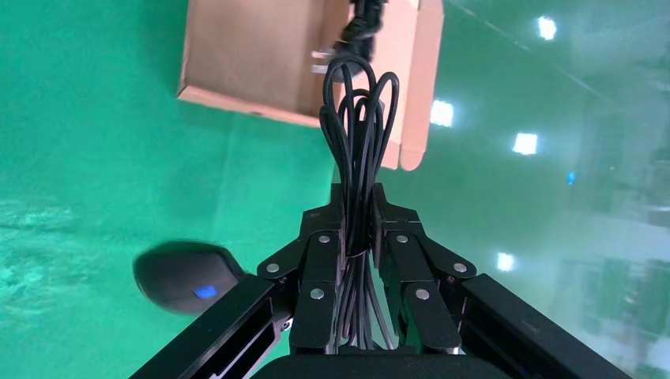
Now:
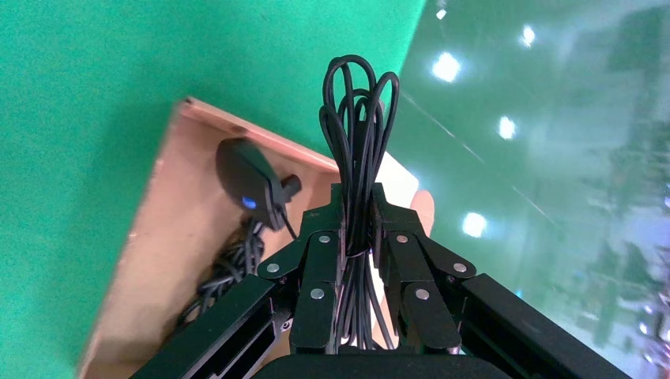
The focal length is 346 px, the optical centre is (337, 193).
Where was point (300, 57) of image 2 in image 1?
out of view
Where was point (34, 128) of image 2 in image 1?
out of view
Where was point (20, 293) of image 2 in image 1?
[127, 41]
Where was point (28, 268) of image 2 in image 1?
[128, 22]
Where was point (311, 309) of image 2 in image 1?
on the gripper
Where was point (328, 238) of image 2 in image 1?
on the gripper
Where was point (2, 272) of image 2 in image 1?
[113, 23]
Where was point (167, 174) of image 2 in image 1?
out of view
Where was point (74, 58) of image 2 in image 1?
out of view
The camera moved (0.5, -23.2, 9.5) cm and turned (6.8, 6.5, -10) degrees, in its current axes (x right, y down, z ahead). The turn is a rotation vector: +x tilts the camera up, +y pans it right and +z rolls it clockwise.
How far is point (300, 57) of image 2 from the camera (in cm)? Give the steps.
Match in image 1: out of view, so can't triangulate
Depth by eye ≈ 37.5 cm
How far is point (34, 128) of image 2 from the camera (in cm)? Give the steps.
Match in image 1: out of view, so can't triangulate
Depth by eye ≈ 25.0 cm
